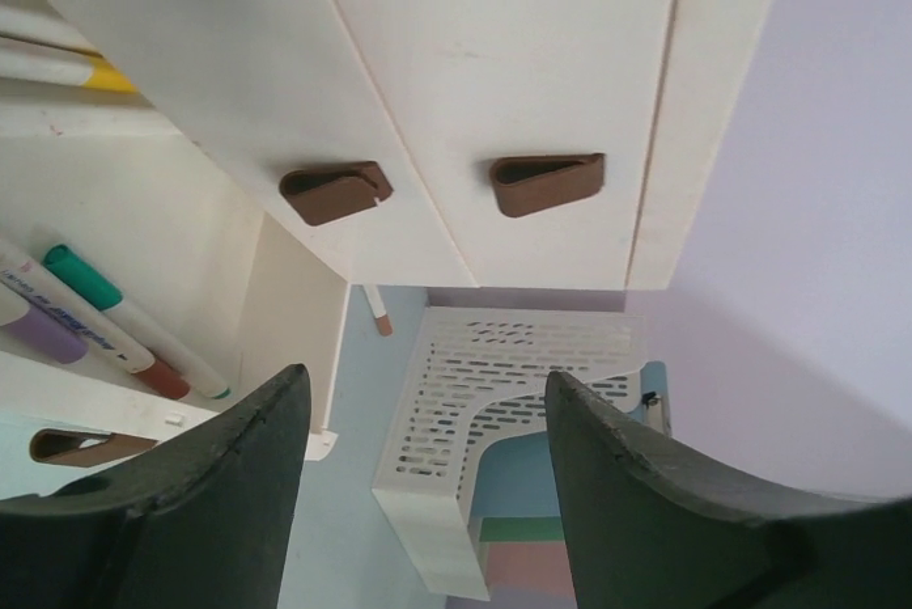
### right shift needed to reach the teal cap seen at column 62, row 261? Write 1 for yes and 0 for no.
0

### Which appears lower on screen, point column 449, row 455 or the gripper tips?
Point column 449, row 455 is lower in the image.

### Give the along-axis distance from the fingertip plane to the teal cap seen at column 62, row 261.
Close to 7.0 cm.

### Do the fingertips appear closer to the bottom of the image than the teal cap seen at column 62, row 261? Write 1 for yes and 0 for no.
1.

